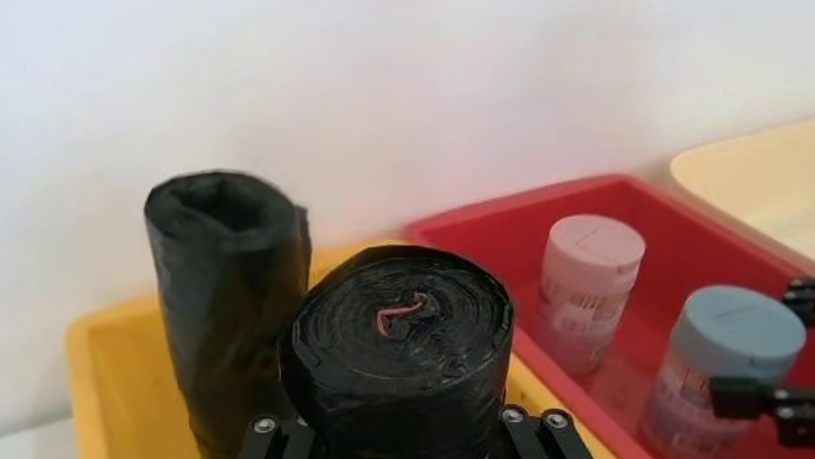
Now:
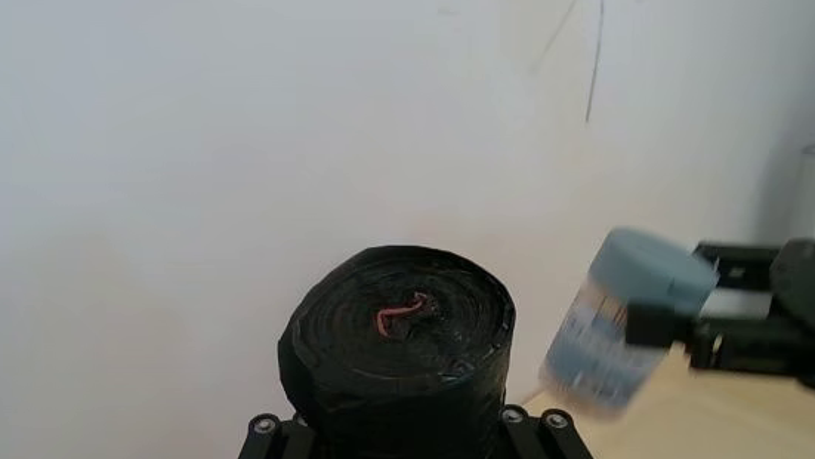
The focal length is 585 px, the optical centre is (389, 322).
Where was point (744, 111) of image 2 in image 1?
out of view
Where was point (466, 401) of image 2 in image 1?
on the gripper
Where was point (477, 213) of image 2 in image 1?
out of view
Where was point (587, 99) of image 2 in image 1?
out of view
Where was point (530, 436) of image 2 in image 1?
on the gripper
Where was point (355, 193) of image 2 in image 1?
out of view
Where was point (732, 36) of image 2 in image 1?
out of view
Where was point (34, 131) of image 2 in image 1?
out of view
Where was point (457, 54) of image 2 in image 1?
out of view
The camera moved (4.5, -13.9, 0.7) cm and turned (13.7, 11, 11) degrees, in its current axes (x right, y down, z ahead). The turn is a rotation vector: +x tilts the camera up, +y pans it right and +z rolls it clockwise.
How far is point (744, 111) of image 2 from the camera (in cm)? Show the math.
Same point in image 1: out of view, so can't triangulate
Depth ~ 63.5 cm
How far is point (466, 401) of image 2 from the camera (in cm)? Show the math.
Same point in image 1: it moves with the camera, so can't triangulate
Depth ~ 11.7 cm
